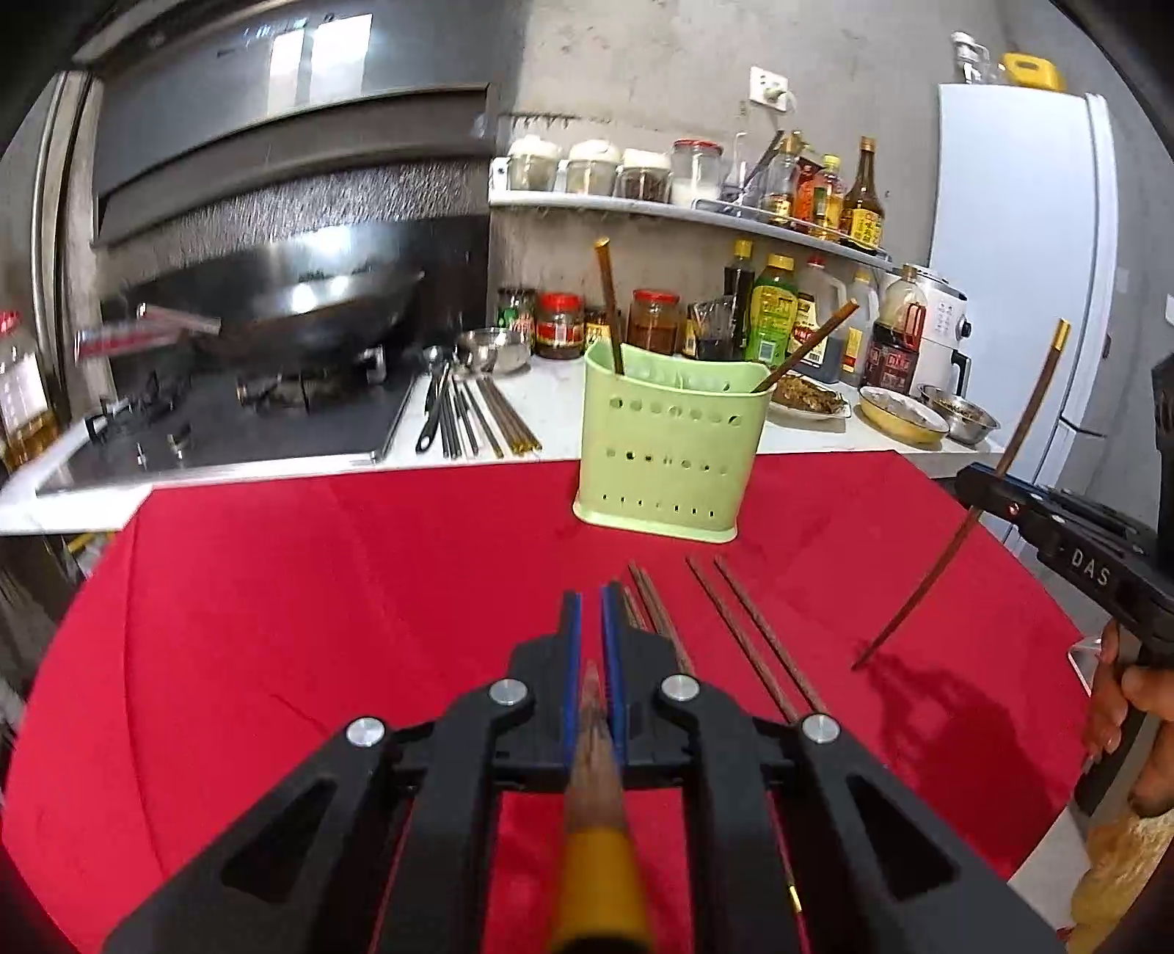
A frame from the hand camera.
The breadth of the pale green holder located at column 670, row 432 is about 13 centimeters.
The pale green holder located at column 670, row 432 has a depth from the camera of 32 centimeters.
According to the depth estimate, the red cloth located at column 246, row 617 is 25 centimeters from the camera.
